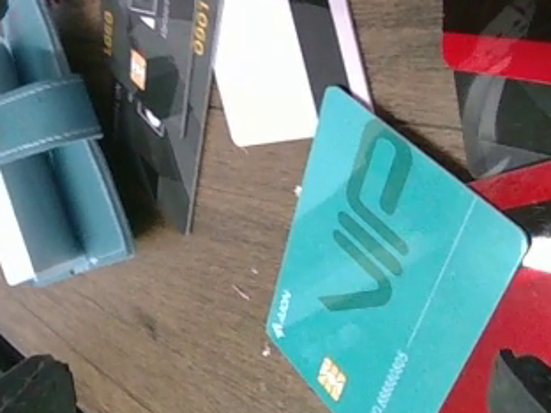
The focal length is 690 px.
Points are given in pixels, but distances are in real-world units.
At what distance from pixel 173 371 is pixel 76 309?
9.2cm

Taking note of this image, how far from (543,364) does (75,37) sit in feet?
0.684

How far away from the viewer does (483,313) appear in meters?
0.135

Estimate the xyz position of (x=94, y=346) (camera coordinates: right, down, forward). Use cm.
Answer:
(-8.6, 6.6, 33.3)

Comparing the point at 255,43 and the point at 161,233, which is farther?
the point at 161,233

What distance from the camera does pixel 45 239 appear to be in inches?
10.19

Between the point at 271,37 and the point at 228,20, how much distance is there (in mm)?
16

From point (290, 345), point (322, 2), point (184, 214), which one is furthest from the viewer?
point (184, 214)

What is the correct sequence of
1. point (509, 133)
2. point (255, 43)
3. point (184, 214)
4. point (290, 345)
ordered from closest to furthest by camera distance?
point (509, 133)
point (255, 43)
point (290, 345)
point (184, 214)

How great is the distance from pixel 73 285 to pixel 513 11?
10.64 inches

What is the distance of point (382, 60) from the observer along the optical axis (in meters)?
0.136

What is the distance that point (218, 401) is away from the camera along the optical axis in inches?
9.62

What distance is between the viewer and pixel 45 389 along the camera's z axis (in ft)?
0.291

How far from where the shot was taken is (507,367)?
0.313ft

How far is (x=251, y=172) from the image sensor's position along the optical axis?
7.27 inches

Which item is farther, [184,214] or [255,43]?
[184,214]

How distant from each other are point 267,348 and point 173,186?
0.190 feet

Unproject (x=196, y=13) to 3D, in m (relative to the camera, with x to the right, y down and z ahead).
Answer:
(-0.021, -0.051, 0.179)

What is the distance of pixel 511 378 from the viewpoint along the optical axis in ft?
0.304

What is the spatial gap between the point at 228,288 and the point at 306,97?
0.079m

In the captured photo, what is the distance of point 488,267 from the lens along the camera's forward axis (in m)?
0.130

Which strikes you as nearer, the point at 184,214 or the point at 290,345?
the point at 290,345

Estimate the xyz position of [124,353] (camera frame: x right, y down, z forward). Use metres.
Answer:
(-0.066, 0.063, 0.305)
